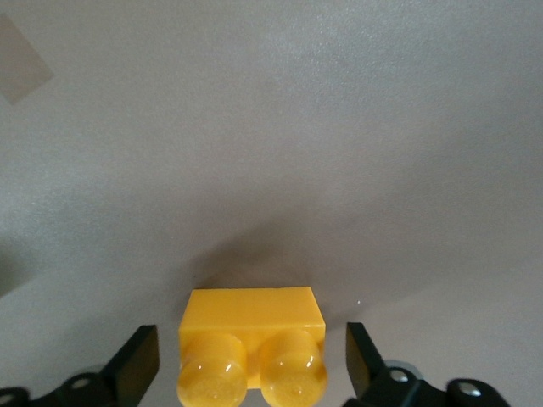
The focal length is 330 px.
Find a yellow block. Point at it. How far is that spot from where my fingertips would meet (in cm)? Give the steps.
Where the fingertips would meet: pixel (253, 331), depth ≈ 16.4 cm
Yellow block: pixel (248, 338), depth ≈ 13.9 cm
Ahead = object depth − fingertip depth = 13.9 − 16.4 = -2.5 cm
Right of the fingertips ≈ -0.1 cm
Down from the fingertips ≈ -0.6 cm
Straight-line distance = √(ahead² + right² + down²) = √((-2.5)² + (-0.1)² + (-0.6)²) = 2.6 cm
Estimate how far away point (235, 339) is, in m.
0.138
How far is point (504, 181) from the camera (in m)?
0.172
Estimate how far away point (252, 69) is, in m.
0.150
